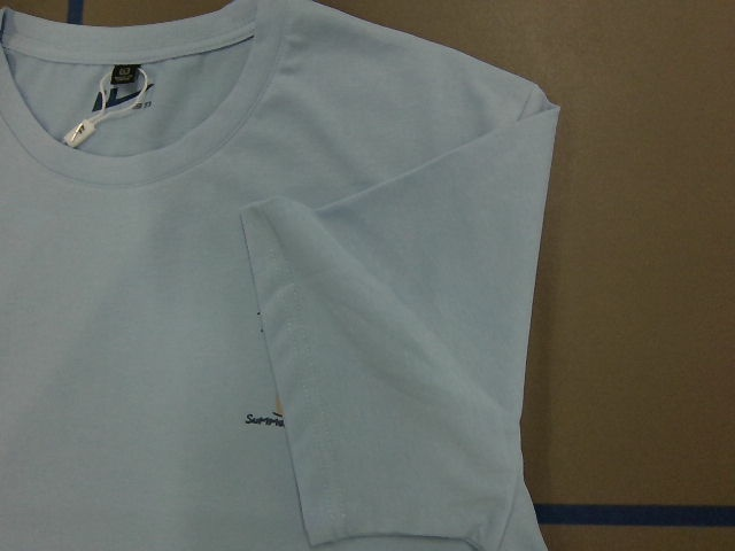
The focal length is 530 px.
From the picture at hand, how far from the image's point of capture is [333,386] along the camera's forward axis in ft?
0.916

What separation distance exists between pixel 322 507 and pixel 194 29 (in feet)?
0.915

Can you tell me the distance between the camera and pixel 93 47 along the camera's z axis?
1.043 ft

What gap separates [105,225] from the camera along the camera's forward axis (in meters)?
0.304

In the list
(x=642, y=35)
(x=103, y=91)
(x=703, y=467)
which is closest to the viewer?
(x=703, y=467)

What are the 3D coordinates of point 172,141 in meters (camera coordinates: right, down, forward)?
(-0.113, -0.076, 0.307)

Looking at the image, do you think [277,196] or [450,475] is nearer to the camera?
[450,475]

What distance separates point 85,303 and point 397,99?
21.0cm

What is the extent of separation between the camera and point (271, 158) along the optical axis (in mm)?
300

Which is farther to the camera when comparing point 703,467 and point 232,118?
point 232,118

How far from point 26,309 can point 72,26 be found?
6.77 inches

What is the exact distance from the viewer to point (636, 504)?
262 millimetres

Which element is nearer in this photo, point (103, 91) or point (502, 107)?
point (502, 107)

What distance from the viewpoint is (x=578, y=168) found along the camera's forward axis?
0.283 metres

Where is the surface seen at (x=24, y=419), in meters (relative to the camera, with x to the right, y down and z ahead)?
(-0.191, 0.081, 0.294)

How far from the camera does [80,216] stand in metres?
0.307

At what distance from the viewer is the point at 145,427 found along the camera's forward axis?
28.7 centimetres

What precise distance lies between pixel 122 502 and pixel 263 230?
16.5 centimetres

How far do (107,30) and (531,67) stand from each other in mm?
250

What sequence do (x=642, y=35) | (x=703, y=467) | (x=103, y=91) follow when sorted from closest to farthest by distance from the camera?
(x=703, y=467), (x=642, y=35), (x=103, y=91)

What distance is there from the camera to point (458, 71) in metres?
0.294

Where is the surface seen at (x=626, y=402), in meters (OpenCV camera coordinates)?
(0.130, 0.065, 0.268)
